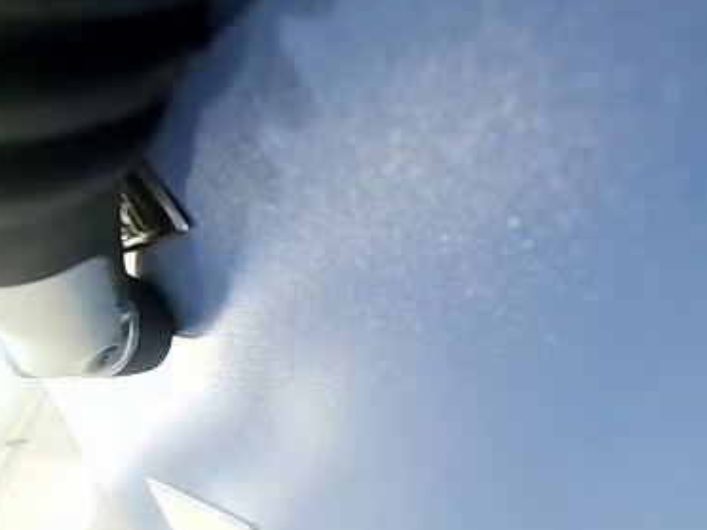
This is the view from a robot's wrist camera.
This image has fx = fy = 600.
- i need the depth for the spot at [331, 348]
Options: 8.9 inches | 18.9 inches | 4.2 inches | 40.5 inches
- 4.2 inches
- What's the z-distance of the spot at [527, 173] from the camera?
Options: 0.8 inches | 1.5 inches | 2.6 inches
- 2.6 inches
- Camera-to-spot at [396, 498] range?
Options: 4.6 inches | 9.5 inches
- 4.6 inches
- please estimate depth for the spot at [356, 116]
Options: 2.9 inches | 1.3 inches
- 2.9 inches
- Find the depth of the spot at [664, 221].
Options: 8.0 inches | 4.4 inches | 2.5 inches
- 2.5 inches
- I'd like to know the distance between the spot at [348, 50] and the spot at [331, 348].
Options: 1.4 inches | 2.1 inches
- 2.1 inches
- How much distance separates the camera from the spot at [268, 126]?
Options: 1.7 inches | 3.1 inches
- 3.1 inches
